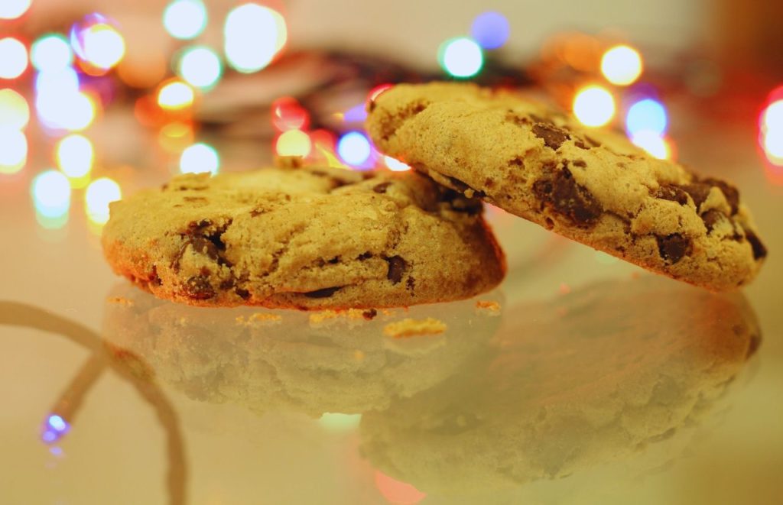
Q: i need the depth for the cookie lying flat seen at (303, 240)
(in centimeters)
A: 17.1
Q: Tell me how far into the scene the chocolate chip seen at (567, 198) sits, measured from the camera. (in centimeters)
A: 16.5
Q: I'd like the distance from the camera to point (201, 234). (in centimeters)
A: 17.3
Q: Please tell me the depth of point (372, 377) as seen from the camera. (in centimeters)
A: 16.4
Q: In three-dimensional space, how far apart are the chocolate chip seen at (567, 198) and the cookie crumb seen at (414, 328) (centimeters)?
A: 3.0
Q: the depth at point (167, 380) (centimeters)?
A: 16.2
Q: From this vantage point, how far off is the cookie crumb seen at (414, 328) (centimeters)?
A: 17.5
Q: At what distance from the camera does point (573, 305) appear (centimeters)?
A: 19.2
